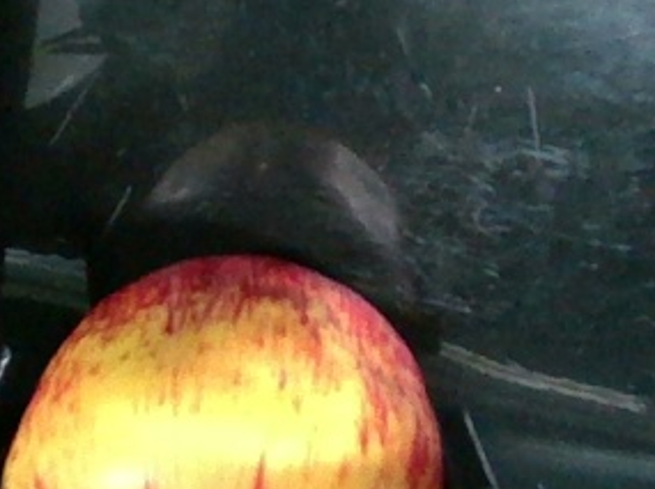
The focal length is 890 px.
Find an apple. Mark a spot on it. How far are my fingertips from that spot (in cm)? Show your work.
Where the fingertips would meet: pixel (229, 474), depth ~ 16.4 cm
Apple: pixel (221, 460), depth ~ 11.3 cm
Ahead = object depth - fingertip depth = 11.3 - 16.4 = -5.1 cm
Right of the fingertips ~ 0.2 cm
Down from the fingertips ~ -2.1 cm
Straight-line distance = sqrt(ahead**2 + right**2 + down**2) = sqrt((-5.1)**2 + 0.2**2 + (-2.1)**2) = 5.5 cm
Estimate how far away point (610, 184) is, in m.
0.159
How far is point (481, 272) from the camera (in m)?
0.165
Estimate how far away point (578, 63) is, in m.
0.153
